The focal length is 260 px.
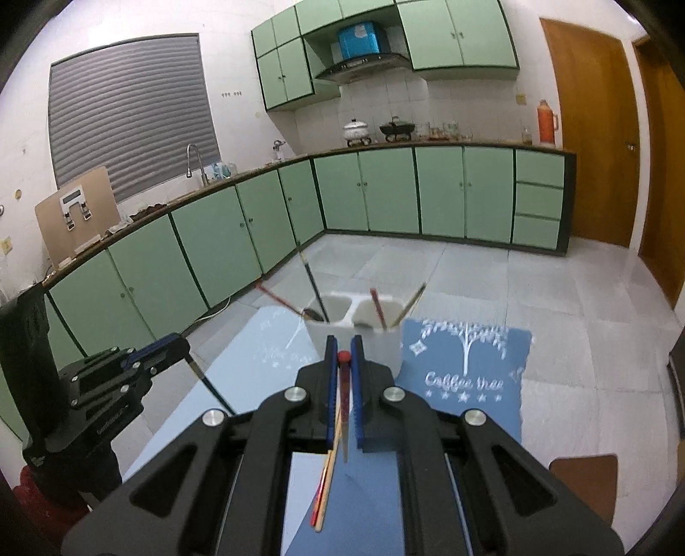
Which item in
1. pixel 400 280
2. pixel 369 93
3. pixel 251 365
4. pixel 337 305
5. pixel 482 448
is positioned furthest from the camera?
pixel 369 93

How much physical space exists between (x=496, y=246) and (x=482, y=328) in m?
1.57

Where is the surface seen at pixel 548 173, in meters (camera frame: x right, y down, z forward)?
(1.341, -0.696, 1.224)

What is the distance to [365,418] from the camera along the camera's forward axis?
0.07 meters

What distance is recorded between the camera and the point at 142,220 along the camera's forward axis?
43.21 inches

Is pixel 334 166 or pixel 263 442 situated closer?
pixel 263 442

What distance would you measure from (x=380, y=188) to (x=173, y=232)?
1537mm

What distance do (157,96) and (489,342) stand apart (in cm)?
248.0

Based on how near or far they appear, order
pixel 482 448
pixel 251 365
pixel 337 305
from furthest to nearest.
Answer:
pixel 251 365 → pixel 337 305 → pixel 482 448

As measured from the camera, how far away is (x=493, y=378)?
35.5 cm

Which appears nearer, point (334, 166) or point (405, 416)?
point (405, 416)

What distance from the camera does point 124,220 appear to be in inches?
43.09

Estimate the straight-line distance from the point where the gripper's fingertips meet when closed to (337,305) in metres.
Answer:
0.30

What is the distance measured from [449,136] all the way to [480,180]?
397 millimetres

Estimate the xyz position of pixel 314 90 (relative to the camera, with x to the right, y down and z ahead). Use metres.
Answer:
(-0.260, -1.677, 1.866)

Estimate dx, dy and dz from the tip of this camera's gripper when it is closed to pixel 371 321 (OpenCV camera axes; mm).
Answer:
(40, 25, 258)

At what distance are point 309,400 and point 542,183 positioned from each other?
1.92 meters

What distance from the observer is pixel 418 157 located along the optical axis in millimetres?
1692

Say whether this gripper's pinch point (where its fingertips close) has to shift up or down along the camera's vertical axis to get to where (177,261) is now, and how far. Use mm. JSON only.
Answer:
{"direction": "up", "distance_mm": 143}

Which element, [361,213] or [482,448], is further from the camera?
[361,213]

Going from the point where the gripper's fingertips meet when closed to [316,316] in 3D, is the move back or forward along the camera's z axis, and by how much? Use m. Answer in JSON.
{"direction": "forward", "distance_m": 0.284}

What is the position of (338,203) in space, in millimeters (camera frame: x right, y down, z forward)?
(-41, -685, 2281)

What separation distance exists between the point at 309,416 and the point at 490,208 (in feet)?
6.34

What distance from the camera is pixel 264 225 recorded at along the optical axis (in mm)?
1837

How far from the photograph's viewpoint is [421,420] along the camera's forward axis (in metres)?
0.07

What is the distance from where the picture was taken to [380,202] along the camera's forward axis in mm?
2061

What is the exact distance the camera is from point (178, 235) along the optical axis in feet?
4.30
